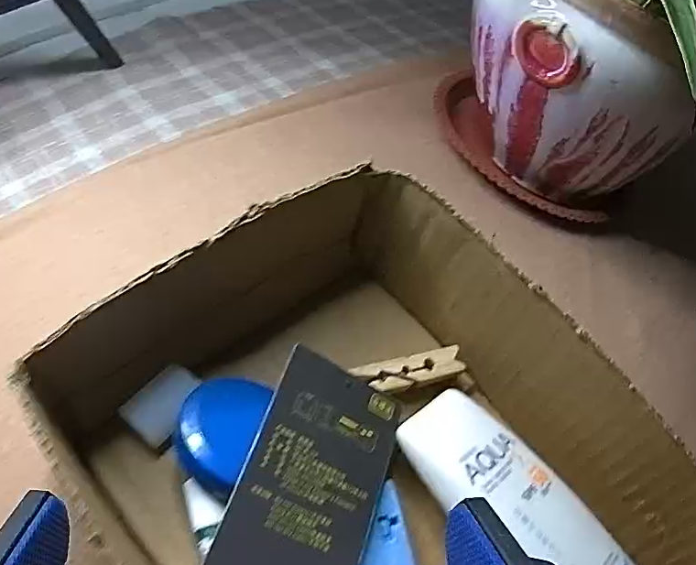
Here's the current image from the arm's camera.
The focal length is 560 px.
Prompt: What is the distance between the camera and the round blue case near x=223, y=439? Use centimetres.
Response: Looks like 18.4 centimetres.

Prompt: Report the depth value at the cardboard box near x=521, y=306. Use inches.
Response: Around 8.6 inches.

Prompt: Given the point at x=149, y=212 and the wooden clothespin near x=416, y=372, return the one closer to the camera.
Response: The wooden clothespin near x=416, y=372, it seems.

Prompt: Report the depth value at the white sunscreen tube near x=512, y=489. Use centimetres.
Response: Depth: 19.6 centimetres.

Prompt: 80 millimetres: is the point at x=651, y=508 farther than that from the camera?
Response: yes

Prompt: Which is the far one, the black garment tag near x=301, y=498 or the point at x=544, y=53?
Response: The point at x=544, y=53 is more distant.

